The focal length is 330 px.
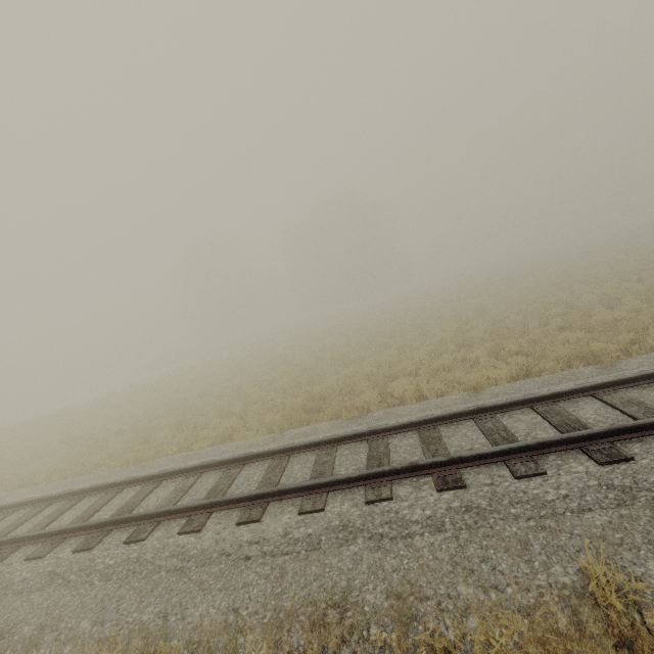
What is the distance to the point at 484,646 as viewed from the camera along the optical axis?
10.2ft

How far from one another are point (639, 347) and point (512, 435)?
634 cm

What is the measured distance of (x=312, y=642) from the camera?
3.50m

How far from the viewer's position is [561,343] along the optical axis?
10.4m

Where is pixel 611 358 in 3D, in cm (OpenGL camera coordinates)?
(713, -78, -819)

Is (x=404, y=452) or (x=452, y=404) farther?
(x=452, y=404)

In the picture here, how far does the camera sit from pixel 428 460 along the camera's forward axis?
521cm

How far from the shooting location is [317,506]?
16.9 feet

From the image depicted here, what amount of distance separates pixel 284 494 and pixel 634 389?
658cm

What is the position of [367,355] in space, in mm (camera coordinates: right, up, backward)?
(1994, -1388, -16156)

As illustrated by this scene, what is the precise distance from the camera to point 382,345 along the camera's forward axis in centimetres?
1714

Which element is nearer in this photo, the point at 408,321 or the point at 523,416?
the point at 523,416

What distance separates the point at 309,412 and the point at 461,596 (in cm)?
803

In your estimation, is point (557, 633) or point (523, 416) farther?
point (523, 416)

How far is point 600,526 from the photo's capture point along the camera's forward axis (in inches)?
146

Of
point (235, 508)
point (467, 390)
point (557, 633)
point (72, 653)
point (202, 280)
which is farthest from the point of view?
point (202, 280)

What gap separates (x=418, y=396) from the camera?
910 cm

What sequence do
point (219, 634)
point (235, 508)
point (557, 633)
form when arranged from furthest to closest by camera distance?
point (235, 508), point (219, 634), point (557, 633)

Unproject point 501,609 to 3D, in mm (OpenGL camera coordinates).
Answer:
(1721, -2791, -3230)

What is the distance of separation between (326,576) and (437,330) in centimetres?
1405

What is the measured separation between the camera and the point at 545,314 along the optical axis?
45.2 ft
